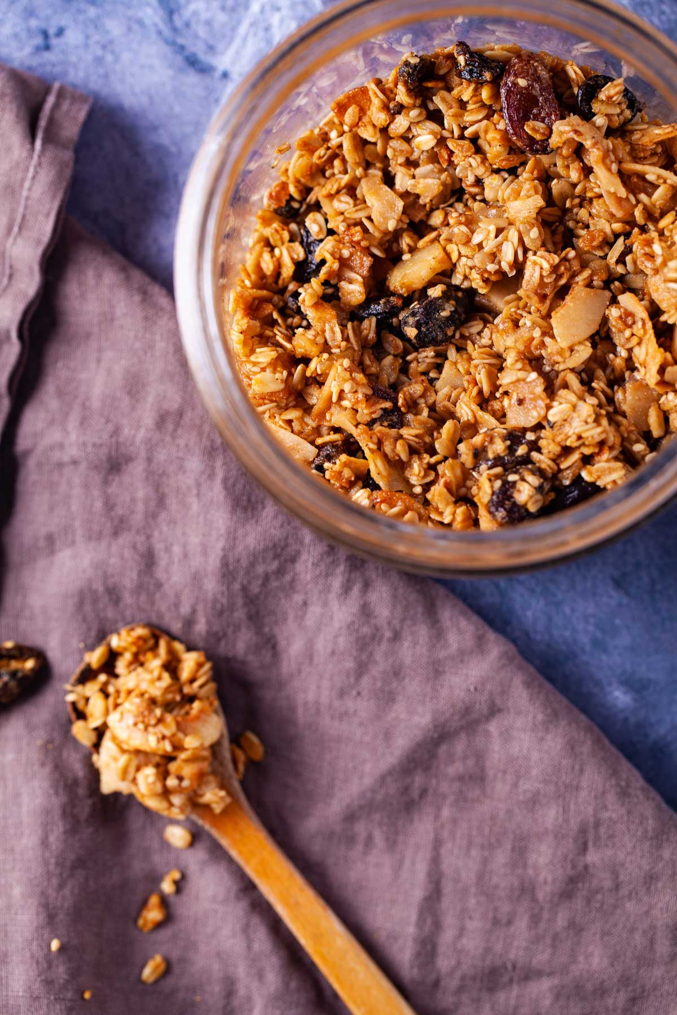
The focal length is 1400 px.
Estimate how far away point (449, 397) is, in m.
0.266
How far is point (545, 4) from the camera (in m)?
0.259
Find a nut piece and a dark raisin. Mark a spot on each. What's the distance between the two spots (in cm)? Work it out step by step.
Nut piece: pixel (580, 314), depth ~ 25.7 cm
Dark raisin: pixel (528, 101), depth ~ 25.8 cm
Gap across the image ~ 4.1 cm
Depth gap = 25.8 - 25.7 = 0.1 cm
Straight-line distance = sqrt(gap across the image**2 + depth gap**2) = sqrt(4.1**2 + 0.1**2) = 4.1 cm
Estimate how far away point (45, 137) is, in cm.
32.1
